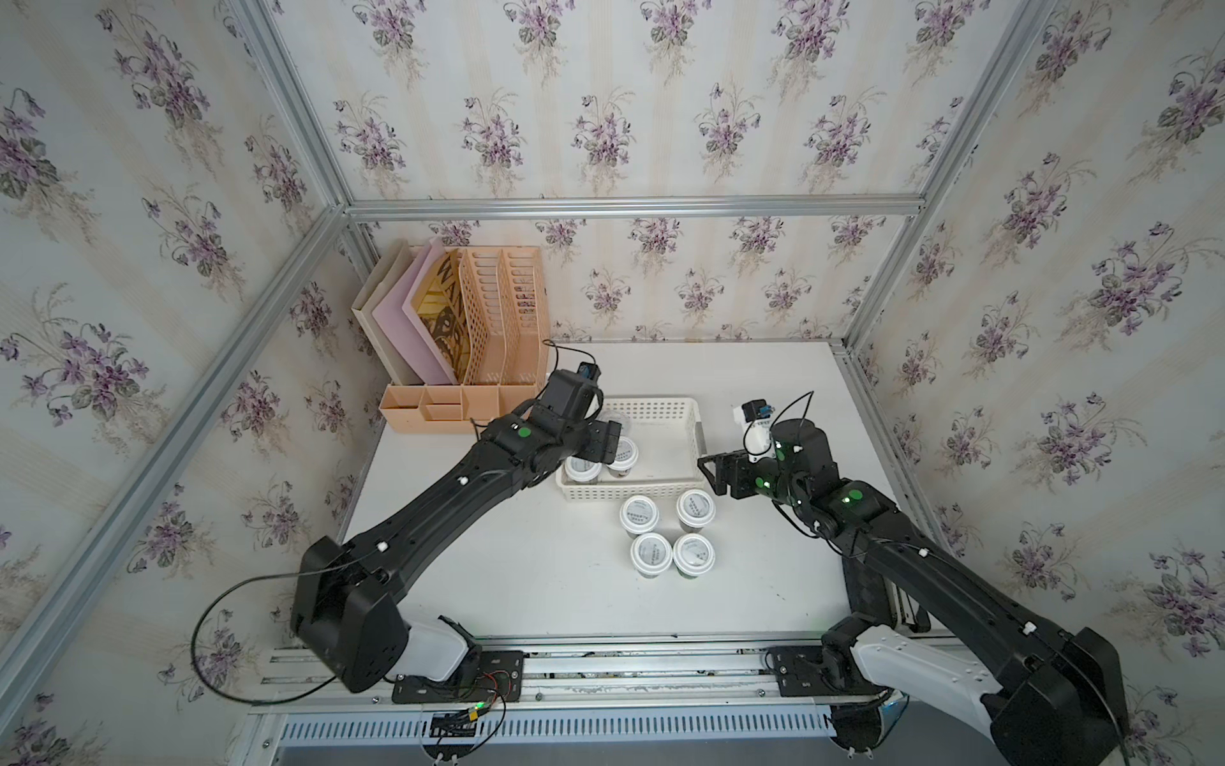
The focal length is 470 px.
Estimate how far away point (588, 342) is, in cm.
127.2
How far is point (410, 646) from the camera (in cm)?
50.2
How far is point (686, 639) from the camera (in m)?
0.808
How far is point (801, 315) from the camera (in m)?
1.231
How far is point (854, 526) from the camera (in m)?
0.542
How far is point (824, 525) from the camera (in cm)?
56.0
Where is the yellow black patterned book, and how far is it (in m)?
(451, 338), 1.033 m
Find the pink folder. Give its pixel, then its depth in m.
(413, 342), 0.935 m
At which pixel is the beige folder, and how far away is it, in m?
(395, 362), 0.963 m
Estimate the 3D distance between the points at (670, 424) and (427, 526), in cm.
67.9
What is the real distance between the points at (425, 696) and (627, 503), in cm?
43.7
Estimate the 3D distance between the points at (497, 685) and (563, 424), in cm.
46.0
